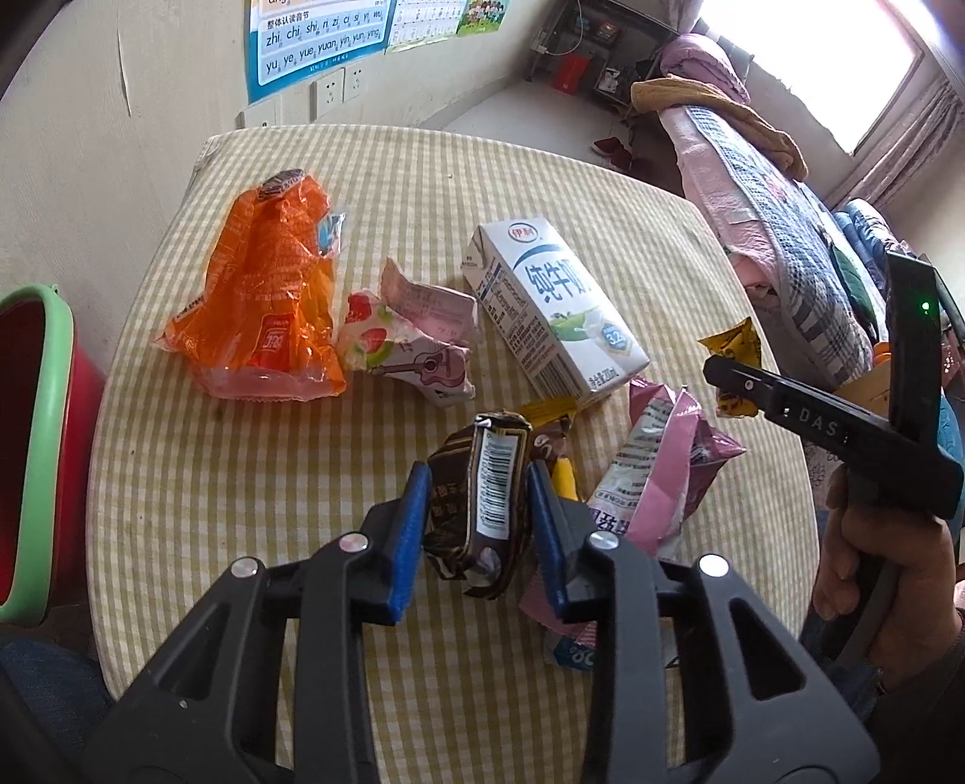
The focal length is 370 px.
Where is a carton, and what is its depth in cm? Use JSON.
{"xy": [564, 330], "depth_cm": 17.2}
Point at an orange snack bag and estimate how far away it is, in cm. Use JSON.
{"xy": [256, 338], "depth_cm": 14.2}
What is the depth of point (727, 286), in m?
0.317
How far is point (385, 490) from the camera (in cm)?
15.7
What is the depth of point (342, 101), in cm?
56.4
